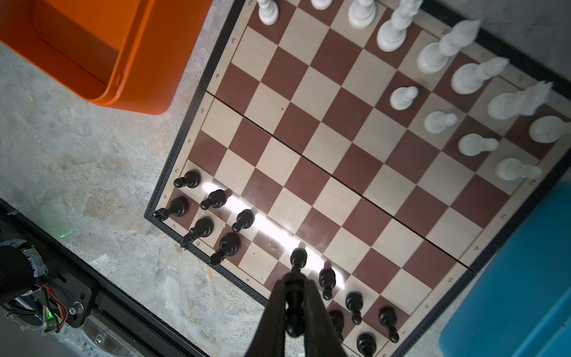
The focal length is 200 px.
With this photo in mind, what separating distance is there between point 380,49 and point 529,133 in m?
0.124

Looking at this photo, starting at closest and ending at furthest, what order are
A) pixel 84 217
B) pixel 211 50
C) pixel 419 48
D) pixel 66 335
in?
pixel 419 48 → pixel 211 50 → pixel 84 217 → pixel 66 335

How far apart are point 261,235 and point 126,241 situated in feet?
0.588

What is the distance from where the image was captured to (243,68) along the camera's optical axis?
176 mm

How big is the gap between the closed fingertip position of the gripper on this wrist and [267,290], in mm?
124

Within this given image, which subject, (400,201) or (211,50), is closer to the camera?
(400,201)

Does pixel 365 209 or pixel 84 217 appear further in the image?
pixel 84 217

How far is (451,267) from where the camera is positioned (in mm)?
170

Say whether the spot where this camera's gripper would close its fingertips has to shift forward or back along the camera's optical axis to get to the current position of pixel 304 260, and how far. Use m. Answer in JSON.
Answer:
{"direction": "forward", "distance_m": 0.095}

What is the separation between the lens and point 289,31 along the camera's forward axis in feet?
0.543

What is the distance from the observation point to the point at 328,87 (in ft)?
0.547

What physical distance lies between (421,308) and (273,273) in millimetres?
136

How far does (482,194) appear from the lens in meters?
0.160

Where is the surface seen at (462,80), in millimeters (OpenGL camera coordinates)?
(121, 64, -144)

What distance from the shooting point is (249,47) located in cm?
17.2

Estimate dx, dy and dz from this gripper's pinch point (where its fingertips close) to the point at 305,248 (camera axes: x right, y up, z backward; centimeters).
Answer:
(1.2, -1.4, -9.5)

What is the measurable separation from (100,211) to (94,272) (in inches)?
3.14

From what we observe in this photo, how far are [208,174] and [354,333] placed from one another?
0.201 m

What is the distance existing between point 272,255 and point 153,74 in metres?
0.186

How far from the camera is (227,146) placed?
0.188 metres

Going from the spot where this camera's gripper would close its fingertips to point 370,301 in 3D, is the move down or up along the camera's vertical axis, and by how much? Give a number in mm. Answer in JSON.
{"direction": "down", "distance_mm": 59}

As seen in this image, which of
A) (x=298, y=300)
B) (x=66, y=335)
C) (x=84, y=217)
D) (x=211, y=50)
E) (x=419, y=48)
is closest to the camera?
(x=298, y=300)

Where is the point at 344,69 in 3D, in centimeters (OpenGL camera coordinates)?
(4.1, 8.0, -16.3)

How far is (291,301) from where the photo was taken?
78 millimetres

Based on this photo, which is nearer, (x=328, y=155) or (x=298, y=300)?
(x=298, y=300)

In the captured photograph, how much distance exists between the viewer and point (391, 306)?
183mm

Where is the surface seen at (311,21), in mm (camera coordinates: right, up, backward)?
(15, 116, -162)
